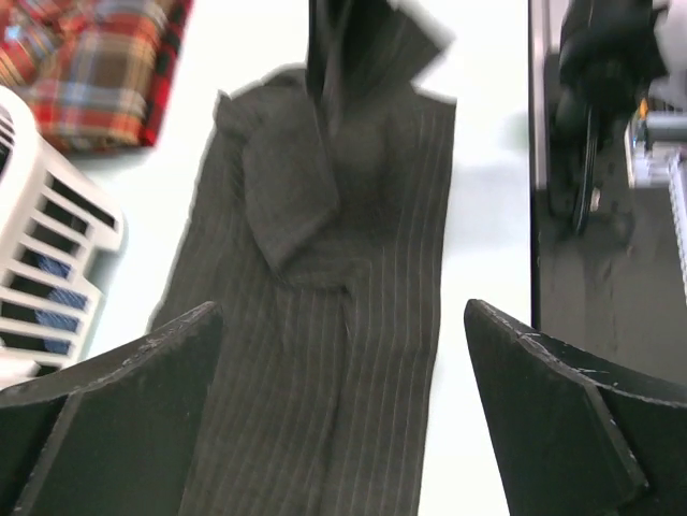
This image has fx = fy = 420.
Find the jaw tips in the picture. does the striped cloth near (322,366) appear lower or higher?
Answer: lower
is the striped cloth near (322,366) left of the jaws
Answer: yes
